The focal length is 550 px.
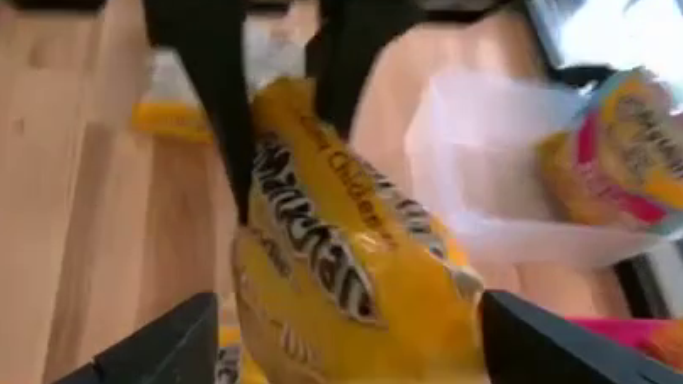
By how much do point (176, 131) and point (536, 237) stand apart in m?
0.25

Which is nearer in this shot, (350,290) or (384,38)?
(350,290)

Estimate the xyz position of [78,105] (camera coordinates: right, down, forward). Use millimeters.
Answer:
(-177, -58, 358)

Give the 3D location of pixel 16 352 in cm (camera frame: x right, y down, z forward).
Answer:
(-16.9, 8.3, 26.7)

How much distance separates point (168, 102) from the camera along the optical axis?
0.35 metres

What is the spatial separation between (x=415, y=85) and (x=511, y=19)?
182 mm

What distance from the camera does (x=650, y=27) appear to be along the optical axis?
261.4 centimetres

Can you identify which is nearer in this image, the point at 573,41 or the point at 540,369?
the point at 540,369

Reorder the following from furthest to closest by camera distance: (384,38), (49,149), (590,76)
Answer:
(590,76) > (49,149) > (384,38)

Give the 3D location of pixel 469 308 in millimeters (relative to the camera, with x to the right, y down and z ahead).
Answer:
(24, 23, 106)

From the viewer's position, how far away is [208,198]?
1.168ft

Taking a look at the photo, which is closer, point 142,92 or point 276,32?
point 142,92

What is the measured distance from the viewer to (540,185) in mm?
474

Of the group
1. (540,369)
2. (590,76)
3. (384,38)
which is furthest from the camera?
(590,76)

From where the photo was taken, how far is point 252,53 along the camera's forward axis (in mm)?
397

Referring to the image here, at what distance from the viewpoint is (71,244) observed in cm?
30.8

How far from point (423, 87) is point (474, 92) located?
7.2cm

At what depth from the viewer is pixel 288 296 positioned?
0.13m

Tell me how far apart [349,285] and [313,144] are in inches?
2.29

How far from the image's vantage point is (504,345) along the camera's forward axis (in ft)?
0.31

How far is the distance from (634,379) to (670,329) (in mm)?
303

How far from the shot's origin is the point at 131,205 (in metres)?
0.33

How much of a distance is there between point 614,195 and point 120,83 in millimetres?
363
